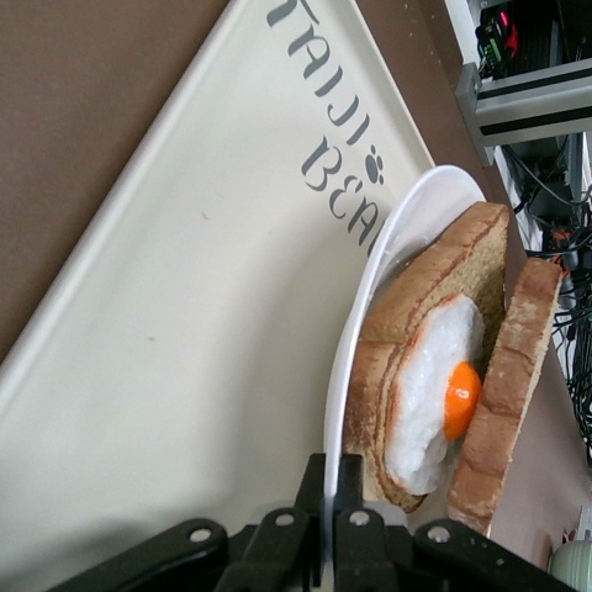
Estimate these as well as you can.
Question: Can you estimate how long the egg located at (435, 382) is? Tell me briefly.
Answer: The longest visible dimension of the egg located at (435, 382) is 3.4 inches.

